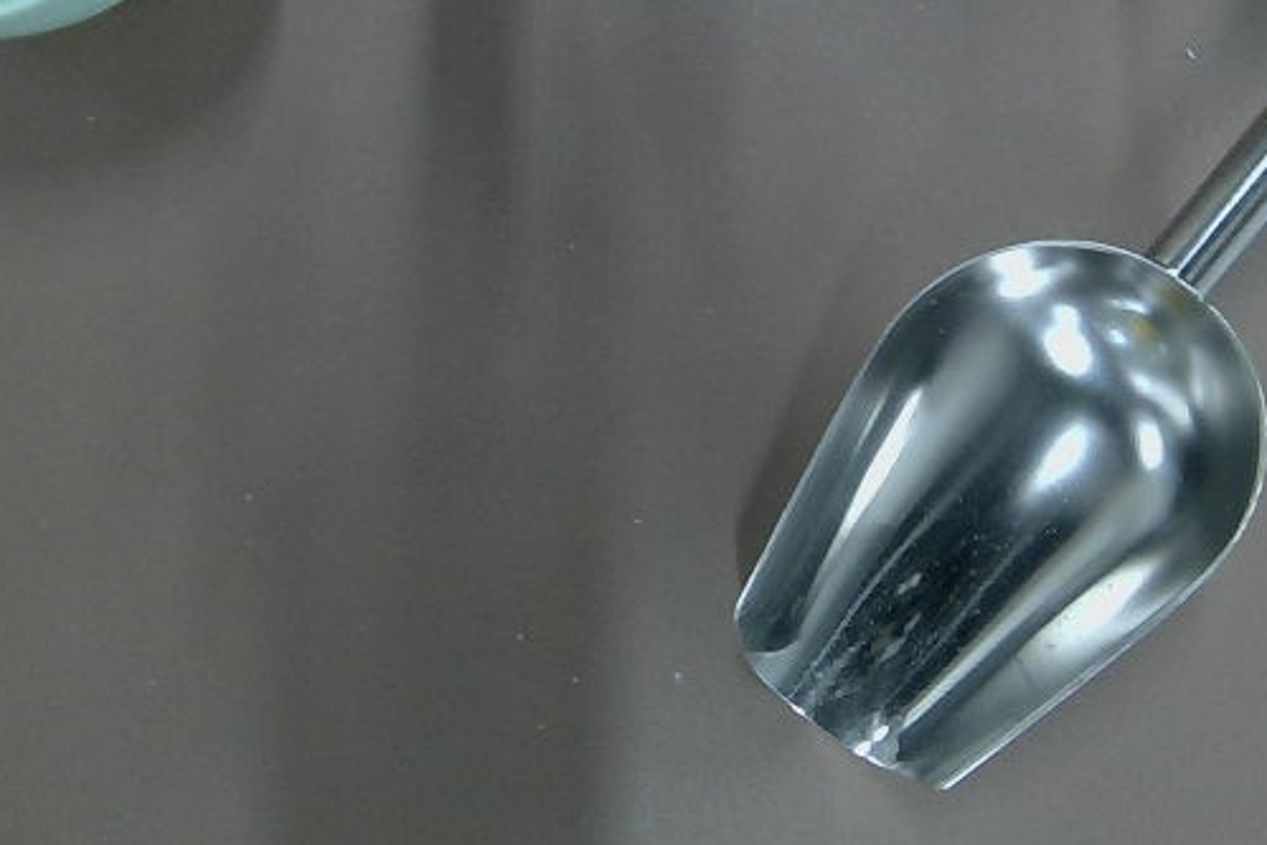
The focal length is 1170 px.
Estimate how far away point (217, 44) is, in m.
0.332
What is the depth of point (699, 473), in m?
0.323
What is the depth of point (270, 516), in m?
0.320
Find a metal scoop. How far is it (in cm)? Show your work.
Location: (1032, 475)
Endpoints: (1019, 247), (1257, 485)
Size in the image = sqrt((1257 - 1019)**2 + (485 - 247)**2) = 337 px
Physical size ~ 8.1 cm
Depth = focal length * physical size / size in the image = 1170 * 8.1 / 337 = 28.1 cm
